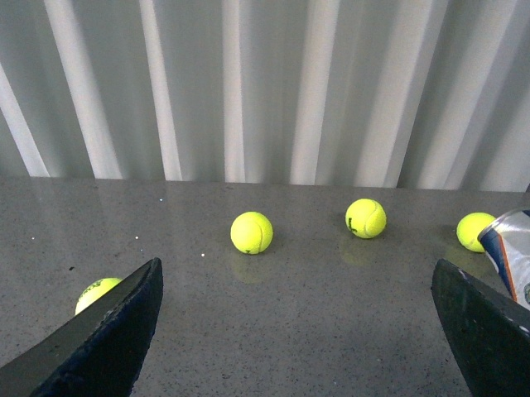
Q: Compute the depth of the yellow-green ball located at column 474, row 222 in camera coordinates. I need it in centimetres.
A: 54.3
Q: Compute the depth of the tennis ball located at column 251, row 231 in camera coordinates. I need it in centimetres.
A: 50.3
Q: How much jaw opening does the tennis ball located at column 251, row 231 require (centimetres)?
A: 6.6
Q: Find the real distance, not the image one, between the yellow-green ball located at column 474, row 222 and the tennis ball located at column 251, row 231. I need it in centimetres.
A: 36.9
